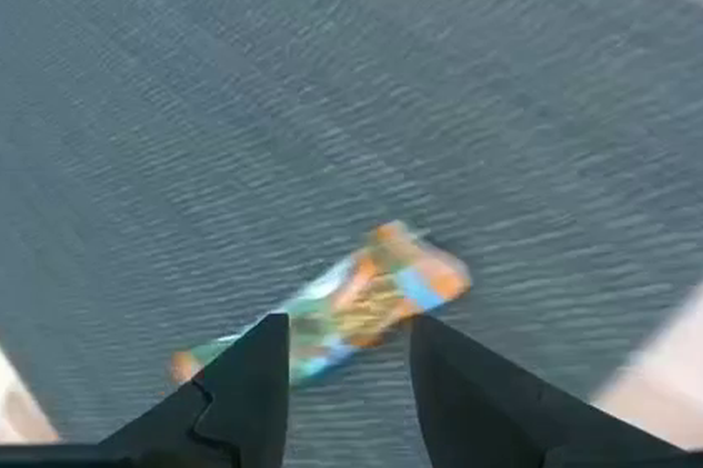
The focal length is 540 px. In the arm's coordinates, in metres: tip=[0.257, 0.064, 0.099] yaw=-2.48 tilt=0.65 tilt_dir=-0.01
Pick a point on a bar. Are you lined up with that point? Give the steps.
Bar: pixel (338, 314)
Going straight down, the gripper lands at: (483, 298)
Error right in the image ~ -0.055 m
Error up in the image ~ -0.007 m
Image right, in the arm's axes = (cos(yaw), sin(yaw)) = (cos(-2.48), sin(-2.48)) = (-0.789, -0.614)
Image up, in the arm's axes = (-sin(yaw), cos(yaw)) = (0.614, -0.789)
Move = error right * image right + error up * image up = -0.055 * (-0.789, -0.614) + (-0.007) * (0.614, -0.789) = (0.039, 0.039) m
Goal = tip + move = (0.257, 0.064) + (0.039, 0.039) = (0.296, 0.103) m
Distance to move = sqrt(0.039**2 + 0.039**2) = 0.055 m
Lined up (within 0.02 m)? 0.055 >= 0.02, so no
